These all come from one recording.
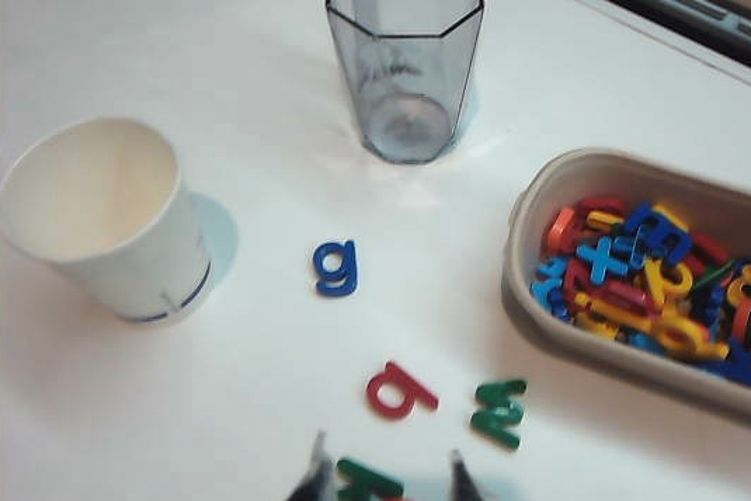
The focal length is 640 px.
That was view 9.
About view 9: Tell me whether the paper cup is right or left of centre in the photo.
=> left
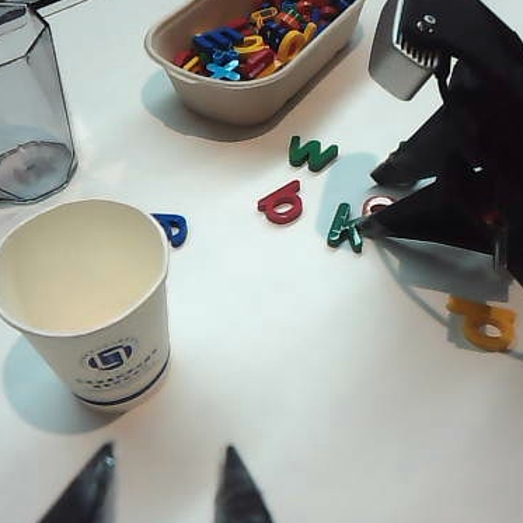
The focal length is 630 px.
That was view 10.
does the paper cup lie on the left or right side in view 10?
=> left
